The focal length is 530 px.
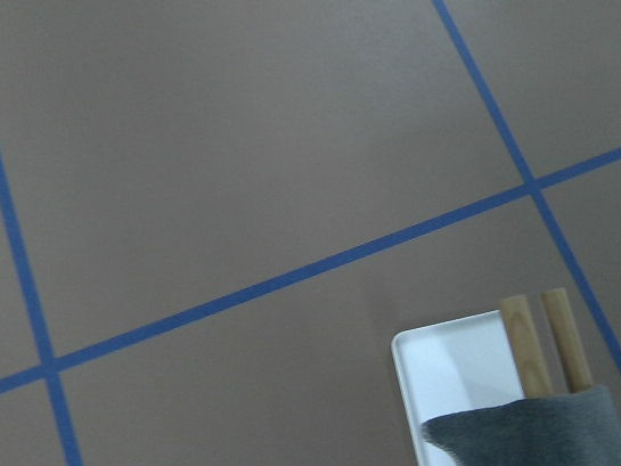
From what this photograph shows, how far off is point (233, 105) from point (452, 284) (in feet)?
0.76

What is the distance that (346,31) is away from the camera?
1.570 feet

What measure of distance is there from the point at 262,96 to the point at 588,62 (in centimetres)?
30.1

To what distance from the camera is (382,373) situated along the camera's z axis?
39.4 cm

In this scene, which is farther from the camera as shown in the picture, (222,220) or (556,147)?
(556,147)

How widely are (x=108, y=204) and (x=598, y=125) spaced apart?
0.42 metres

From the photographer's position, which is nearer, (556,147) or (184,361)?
(184,361)

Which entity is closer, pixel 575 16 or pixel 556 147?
pixel 556 147

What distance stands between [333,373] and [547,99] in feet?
1.01

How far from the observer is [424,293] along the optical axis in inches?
16.33

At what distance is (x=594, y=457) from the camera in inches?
10.36

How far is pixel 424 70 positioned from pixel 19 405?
0.42m

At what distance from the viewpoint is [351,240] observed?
1.384 feet

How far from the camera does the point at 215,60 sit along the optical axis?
1.507 feet

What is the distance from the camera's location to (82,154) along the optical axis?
42.4 centimetres

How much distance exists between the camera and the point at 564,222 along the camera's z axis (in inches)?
17.42

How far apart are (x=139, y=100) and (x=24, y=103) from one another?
0.09m

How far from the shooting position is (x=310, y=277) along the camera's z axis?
1.347 feet

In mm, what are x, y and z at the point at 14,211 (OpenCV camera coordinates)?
(-227, -17, 406)

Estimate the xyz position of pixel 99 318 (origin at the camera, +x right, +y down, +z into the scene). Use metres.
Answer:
(-0.155, 0.063, 0.388)

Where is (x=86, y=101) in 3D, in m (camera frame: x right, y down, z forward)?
(-0.184, -0.107, 0.437)

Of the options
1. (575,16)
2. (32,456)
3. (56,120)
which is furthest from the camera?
(575,16)

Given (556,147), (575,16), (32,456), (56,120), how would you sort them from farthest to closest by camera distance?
(575,16) → (556,147) → (56,120) → (32,456)
